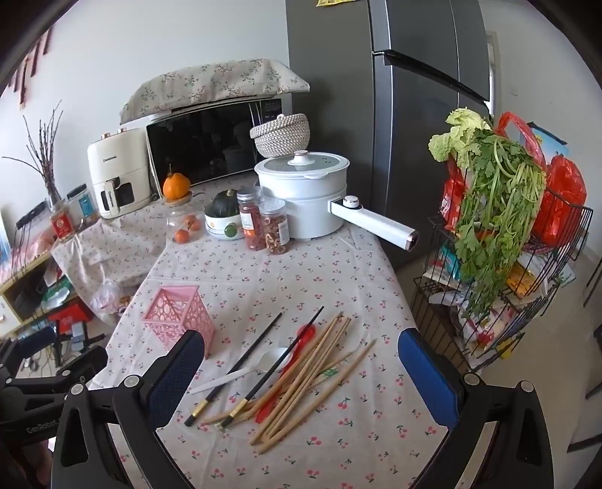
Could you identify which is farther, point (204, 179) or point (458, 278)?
point (204, 179)

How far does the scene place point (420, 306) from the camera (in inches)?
22.30

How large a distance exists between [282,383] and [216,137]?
0.69m

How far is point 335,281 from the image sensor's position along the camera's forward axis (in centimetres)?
46.1

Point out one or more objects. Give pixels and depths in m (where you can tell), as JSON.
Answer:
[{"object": "red spoon", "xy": [305, 335], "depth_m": 0.356}, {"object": "pink perforated holder", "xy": [180, 311]}, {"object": "white electric pot", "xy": [305, 196], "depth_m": 0.491}, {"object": "white spoon", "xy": [263, 360], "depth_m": 0.321}]

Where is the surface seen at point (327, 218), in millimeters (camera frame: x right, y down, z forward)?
(57, -110, 541)

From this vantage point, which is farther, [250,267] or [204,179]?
[204,179]

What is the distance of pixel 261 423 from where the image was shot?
239mm

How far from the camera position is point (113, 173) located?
0.52 meters

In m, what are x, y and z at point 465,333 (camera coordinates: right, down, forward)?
(0.342, 0.144, 0.386)

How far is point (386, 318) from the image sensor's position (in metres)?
0.37

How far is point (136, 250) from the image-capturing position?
0.67 metres

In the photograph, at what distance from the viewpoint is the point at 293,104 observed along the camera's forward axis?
35.09 inches

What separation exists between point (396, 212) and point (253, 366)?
0.64m

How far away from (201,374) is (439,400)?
340mm

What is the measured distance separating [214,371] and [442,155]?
1.691ft

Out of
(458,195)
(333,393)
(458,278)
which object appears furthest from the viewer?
(458,278)

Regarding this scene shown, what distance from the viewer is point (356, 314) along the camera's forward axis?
0.39m
